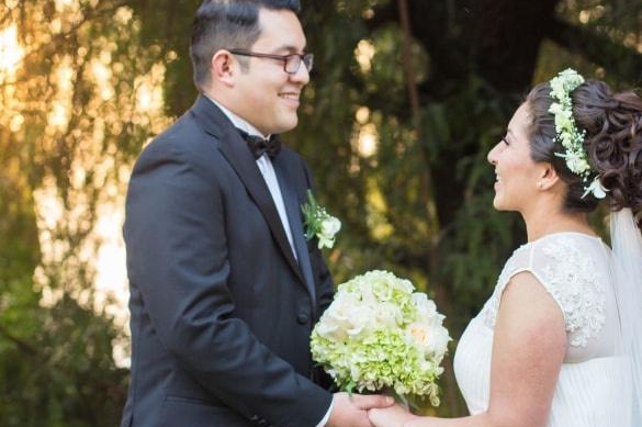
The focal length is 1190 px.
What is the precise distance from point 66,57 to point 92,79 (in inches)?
7.8

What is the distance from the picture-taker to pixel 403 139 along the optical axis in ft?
16.2

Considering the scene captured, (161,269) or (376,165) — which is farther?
(376,165)

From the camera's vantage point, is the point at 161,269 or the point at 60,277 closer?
the point at 161,269

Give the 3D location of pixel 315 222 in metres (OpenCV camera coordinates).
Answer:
(-0.01, 0.02, 2.96)

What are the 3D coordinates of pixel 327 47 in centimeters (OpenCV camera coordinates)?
(3, -65, 466)

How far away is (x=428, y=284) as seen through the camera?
193 inches

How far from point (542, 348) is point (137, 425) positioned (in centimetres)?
94

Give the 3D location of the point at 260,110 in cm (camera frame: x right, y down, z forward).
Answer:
(-15, -25, 288)

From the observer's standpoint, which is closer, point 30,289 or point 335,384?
point 335,384

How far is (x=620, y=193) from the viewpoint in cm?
263

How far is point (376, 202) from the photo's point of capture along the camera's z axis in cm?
544

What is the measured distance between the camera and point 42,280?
204 inches

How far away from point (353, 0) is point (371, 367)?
8.08ft

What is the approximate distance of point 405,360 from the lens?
2730mm

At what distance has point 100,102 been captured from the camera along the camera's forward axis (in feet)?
16.0

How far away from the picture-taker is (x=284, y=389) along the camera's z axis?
104 inches

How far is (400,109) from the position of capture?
5.09 m

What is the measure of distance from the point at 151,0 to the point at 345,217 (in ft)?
4.31

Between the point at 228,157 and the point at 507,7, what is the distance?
8.12ft

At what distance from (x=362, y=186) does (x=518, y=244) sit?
0.75 metres
